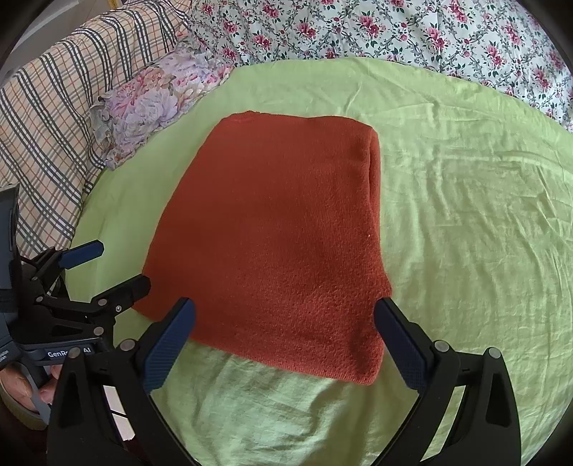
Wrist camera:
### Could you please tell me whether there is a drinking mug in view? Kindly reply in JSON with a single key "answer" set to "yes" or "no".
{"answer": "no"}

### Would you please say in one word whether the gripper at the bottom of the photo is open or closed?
Open

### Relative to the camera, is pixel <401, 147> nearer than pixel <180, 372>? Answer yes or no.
No

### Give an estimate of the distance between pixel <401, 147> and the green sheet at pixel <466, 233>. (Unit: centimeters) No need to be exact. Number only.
15

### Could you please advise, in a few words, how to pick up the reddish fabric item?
Pinch an edge and lift gently.

